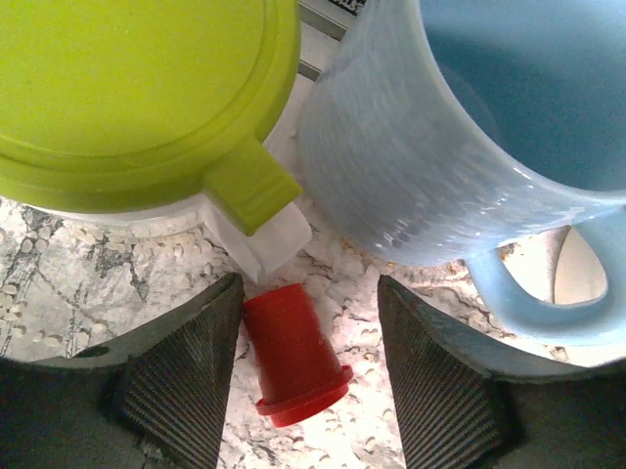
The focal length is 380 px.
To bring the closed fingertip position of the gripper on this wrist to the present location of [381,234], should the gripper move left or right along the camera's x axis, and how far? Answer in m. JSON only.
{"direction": "right", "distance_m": 0.030}

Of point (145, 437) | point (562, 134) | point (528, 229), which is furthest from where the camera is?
point (562, 134)

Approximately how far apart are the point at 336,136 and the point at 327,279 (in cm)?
6.7

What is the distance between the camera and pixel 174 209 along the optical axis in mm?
85

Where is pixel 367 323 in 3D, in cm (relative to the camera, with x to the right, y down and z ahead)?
(2.4, 3.8, 16.5)

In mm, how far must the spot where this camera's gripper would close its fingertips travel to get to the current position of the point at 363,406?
62

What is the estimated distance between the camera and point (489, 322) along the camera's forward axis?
181mm

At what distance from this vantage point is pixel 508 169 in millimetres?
82

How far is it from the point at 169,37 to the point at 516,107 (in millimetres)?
140

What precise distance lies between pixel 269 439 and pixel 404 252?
0.296ft

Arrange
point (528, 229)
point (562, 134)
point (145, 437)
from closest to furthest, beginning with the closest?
point (145, 437)
point (528, 229)
point (562, 134)

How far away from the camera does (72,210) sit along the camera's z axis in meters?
0.07

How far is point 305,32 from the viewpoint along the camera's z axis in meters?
0.17

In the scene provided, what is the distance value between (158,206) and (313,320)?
0.07 metres

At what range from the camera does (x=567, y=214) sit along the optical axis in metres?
0.09

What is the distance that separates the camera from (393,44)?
87mm

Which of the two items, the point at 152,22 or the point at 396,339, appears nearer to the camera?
the point at 152,22

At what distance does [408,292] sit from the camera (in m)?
0.12

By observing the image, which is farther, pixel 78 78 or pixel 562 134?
pixel 562 134

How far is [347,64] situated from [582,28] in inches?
3.01

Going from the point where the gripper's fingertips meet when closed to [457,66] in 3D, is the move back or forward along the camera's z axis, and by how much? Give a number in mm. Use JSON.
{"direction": "forward", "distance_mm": 19}

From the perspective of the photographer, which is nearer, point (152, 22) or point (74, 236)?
point (152, 22)

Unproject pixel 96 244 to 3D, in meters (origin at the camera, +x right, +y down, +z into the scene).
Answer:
(-0.080, 0.003, 0.141)

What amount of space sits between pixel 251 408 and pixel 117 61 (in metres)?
0.13

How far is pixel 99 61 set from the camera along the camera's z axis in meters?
0.07

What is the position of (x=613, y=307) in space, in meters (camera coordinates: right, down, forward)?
(0.084, 0.020, 0.105)

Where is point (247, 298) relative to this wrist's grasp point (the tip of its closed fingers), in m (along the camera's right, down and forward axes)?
(-0.020, 0.007, 0.004)
